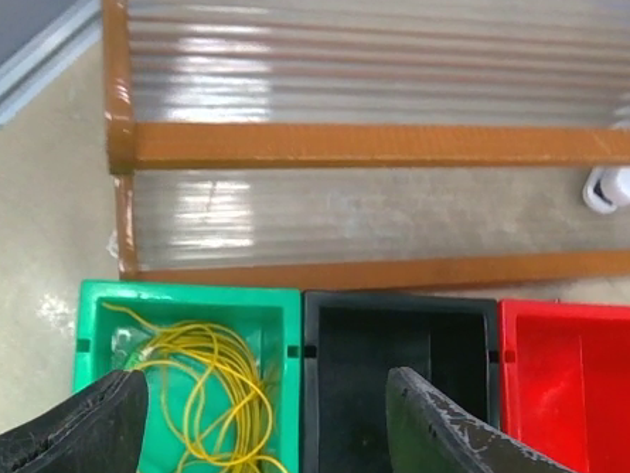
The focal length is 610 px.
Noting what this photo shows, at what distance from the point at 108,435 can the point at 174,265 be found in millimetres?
301

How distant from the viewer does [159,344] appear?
0.364 metres

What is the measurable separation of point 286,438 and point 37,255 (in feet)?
0.662

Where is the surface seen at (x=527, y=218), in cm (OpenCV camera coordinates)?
(17.0, -1.3, 49.4)

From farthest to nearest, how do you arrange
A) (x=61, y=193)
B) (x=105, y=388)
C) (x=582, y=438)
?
(x=582, y=438), (x=61, y=193), (x=105, y=388)

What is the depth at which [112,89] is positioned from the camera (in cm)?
24.8

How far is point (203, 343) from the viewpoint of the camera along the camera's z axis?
37.6cm

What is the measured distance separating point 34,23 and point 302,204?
9.24 inches

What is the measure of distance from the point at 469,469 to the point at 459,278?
36.5 centimetres

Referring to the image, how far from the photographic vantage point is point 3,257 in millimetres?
382

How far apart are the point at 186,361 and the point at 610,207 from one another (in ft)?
1.139

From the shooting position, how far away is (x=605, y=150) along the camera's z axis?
1.075 feet

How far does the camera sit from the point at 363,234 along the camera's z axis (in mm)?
452

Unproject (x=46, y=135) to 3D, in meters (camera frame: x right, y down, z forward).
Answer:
(-0.182, -0.068, 0.409)

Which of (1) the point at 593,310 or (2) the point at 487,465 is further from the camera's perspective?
(1) the point at 593,310

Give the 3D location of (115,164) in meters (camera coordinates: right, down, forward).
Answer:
(-0.084, -0.030, 0.255)

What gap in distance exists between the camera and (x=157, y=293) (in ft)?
1.063

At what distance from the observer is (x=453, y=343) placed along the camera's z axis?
39.9 centimetres

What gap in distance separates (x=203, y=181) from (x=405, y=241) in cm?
15.5

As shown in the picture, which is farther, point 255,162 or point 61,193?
point 61,193

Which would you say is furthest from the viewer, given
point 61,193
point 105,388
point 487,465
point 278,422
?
point 61,193

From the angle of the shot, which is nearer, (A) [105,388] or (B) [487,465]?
(B) [487,465]

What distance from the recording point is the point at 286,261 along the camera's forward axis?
43.0 cm
